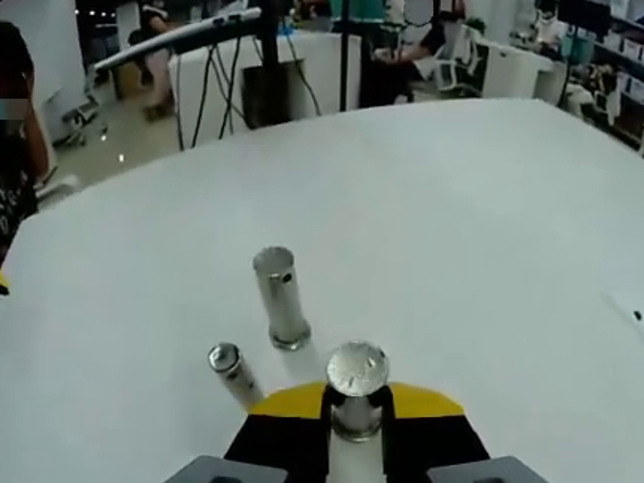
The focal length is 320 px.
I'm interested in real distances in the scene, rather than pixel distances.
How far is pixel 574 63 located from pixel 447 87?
6.468 feet

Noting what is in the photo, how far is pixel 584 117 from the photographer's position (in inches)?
100.43

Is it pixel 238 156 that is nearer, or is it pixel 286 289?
pixel 286 289

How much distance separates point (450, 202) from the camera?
0.951ft

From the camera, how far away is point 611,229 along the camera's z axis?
0.250 meters

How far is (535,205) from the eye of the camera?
285 mm

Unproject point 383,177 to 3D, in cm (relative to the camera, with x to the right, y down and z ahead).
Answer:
(6.5, -6.9, 33.0)

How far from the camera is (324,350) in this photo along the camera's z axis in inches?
7.14

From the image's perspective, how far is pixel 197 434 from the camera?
141 mm

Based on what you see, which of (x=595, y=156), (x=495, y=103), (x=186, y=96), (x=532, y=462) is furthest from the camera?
(x=186, y=96)

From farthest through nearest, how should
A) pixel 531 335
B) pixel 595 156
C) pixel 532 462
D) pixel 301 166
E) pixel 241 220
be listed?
pixel 595 156 → pixel 301 166 → pixel 241 220 → pixel 531 335 → pixel 532 462

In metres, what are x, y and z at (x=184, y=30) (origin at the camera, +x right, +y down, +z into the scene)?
(-0.207, -0.308, 0.359)

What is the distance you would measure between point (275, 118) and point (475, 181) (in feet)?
1.730

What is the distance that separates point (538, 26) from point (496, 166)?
4.246 m

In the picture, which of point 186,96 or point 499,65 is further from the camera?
point 499,65

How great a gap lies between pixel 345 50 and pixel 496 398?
1.739 m

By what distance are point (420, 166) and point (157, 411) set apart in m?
0.343

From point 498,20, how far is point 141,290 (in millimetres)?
5929

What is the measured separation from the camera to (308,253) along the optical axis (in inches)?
9.66

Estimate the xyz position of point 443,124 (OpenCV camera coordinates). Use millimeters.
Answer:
(188, -185, 451)

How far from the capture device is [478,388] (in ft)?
0.501

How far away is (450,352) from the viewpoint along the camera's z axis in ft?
0.569

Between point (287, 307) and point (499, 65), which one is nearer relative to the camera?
point (287, 307)
